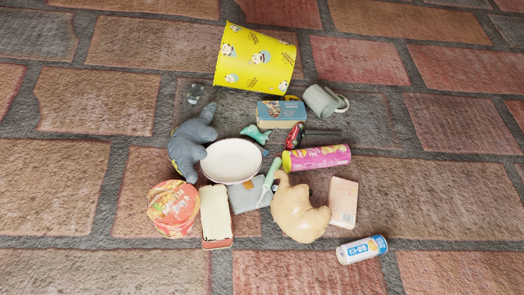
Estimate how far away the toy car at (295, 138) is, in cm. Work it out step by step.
Opposite edges: (302, 122), (288, 150)
Real size ≈ 10.5 cm
Size in the image = √((302 − 288)² + (150 − 122)²) = 31 px
Focal length ≈ 380 px
Depth = focal length × real size ÷ size in the image = 380 × 10.5 ÷ 31 = 128.7 cm
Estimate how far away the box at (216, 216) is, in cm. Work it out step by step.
Opposite edges: (214, 184), (218, 249)
Real size ≈ 17.6 cm
Size in the image = √((218 − 214)² + (249 − 184)²) = 65 px
Depth = focal length × real size ÷ size in the image = 380 × 17.6 ÷ 65 = 102.9 cm
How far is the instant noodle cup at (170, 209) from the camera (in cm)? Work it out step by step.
Opposite edges: (173, 179), (173, 239)
Real size ≈ 15.7 cm
Size in the image = 239 − 179 = 60 px
Depth = focal length × real size ÷ size in the image = 380 × 15.7 ÷ 60 = 99.4 cm
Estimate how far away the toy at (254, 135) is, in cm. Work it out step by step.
Opposite edges: (243, 128), (268, 140)
Real size ≈ 9.1 cm
Size in the image = √((268 − 243)² + (140 − 128)²) = 28 px
Depth = focal length × real size ÷ size in the image = 380 × 9.1 ÷ 28 = 123.5 cm
